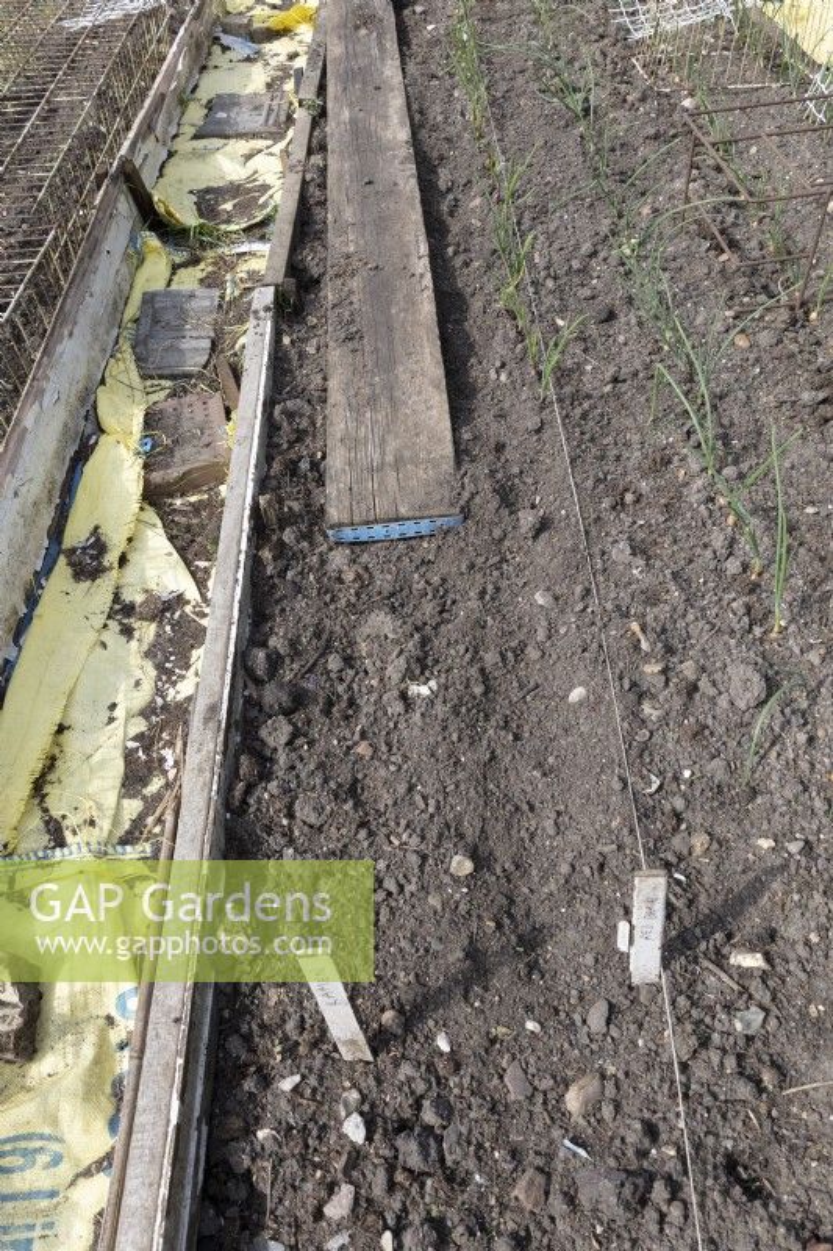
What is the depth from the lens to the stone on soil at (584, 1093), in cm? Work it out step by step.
Edges: (601, 1077), (567, 1112)
Physical span parallel to the image plane ≈ 9.6 cm
Apparent span = √((601 - 567)² + (1112 - 1077)²) = 49 px
Focal length ≈ 920 px
Distance from the camera = focal length × physical span / apparent span = 920 × 9.6 / 49 = 180.2 cm
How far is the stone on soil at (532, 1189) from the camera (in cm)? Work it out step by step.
Edges: (530, 1168), (530, 1211)
Physical span parallel to the image plane ≈ 8.0 cm
Apparent span = 1211 - 1168 = 43 px
Distance from the camera = focal length × physical span / apparent span = 920 × 8.0 / 43 = 171.2 cm
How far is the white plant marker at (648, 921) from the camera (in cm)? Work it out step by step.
Edges: (651, 870), (644, 985)
Physical span parallel to the image plane ≈ 21.2 cm
Apparent span = √((651 - 644)² + (985 - 870)²) = 115 px
Distance from the camera = focal length × physical span / apparent span = 920 × 21.2 / 115 = 169.6 cm
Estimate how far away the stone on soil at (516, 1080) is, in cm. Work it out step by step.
Edges: (511, 1062), (529, 1098)
Physical span parallel to the image plane ≈ 8.0 cm
Apparent span = √((529 - 511)² + (1098 - 1062)²) = 40 px
Distance from the camera = focal length × physical span / apparent span = 920 × 8.0 / 40 = 184.0 cm
